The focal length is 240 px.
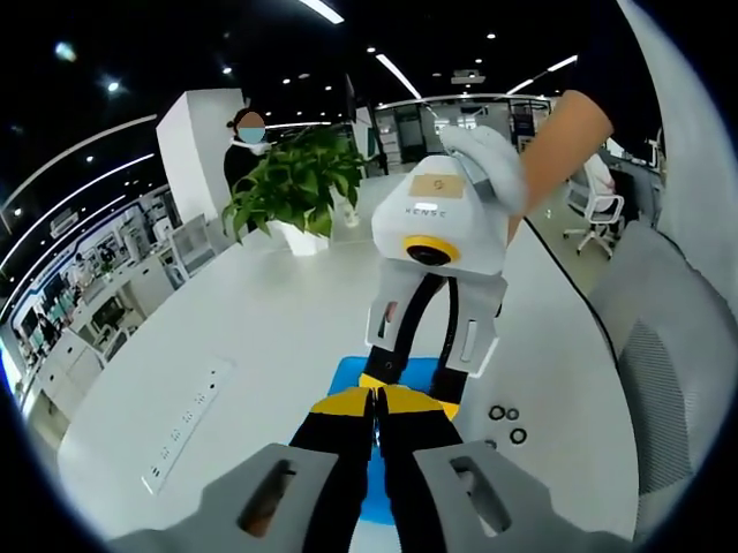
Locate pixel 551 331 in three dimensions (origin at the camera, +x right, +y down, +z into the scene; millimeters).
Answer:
(248, 74, 268)

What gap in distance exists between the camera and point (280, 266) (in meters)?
0.648

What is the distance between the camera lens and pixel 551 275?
0.362m

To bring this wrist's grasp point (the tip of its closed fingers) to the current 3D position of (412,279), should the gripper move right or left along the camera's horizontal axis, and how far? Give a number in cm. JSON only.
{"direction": "right", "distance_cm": 2.3}

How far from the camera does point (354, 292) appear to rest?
46.2 cm

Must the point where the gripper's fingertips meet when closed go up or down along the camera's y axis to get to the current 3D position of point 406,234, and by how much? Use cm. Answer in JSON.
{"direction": "up", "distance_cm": 7.8}

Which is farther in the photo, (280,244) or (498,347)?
(280,244)

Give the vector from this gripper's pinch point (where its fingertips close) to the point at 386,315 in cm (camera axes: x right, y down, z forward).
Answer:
(0.6, -3.3, 5.2)

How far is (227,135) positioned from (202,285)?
2.877 metres

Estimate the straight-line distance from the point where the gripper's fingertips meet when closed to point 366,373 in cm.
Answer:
5.0

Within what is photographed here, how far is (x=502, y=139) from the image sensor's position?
0.298 feet

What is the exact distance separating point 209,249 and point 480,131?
8.421ft

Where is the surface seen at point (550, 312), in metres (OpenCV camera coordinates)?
(0.267, 0.053, 0.295)

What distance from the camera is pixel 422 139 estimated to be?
527.1 cm

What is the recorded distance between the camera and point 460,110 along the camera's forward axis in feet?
15.025

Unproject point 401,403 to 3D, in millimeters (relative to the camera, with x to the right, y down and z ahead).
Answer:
(12, 52, 91)

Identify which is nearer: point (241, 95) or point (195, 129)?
point (195, 129)

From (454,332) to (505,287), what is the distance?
0.043 meters

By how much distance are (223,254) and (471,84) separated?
6269 mm

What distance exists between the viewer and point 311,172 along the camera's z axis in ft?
1.533

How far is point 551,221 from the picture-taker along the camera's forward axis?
218.8 centimetres

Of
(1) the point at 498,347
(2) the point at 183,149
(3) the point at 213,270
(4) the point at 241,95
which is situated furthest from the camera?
(4) the point at 241,95

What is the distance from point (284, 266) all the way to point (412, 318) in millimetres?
554

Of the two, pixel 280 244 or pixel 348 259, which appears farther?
pixel 280 244

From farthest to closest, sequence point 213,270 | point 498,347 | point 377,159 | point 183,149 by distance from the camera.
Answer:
1. point 183,149
2. point 377,159
3. point 213,270
4. point 498,347

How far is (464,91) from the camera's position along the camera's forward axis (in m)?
4.267

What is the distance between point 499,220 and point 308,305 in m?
0.401
